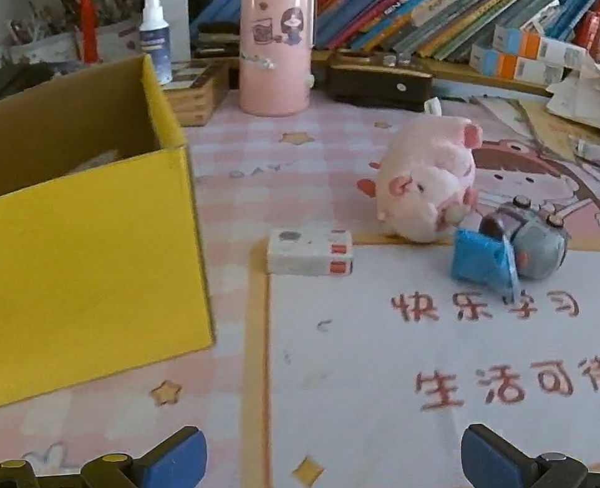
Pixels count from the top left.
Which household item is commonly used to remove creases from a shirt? A clothes iron
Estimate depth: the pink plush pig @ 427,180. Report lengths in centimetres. 30.3 centimetres
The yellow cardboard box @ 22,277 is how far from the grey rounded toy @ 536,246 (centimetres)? 29.4 centimetres
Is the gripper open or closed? The gripper is open.
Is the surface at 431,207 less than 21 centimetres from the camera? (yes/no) no
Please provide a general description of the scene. The photo shows a desk with a pink and white patterned covering that bears Chinese writing. An open yellow box stands on the left, while a plush toy, a small white and red object, a blue item and a grey rounded object lie on the desk. A pink bottle and a row of books are visible at the back.
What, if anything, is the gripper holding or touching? Nothing
